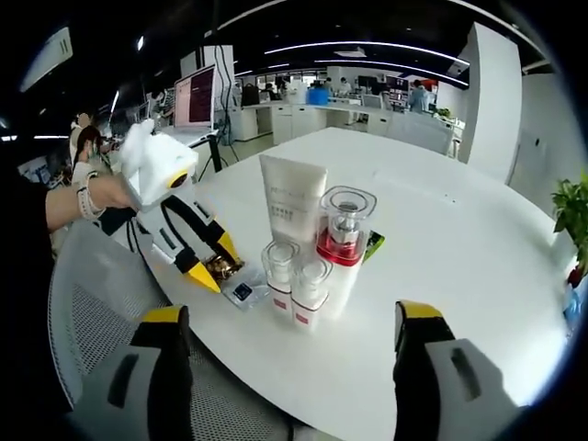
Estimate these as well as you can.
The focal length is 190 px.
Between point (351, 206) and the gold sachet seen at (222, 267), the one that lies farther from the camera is the gold sachet seen at (222, 267).
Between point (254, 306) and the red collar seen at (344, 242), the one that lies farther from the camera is point (254, 306).
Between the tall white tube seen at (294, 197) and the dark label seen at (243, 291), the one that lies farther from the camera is the dark label.
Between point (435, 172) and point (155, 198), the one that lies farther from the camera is point (435, 172).
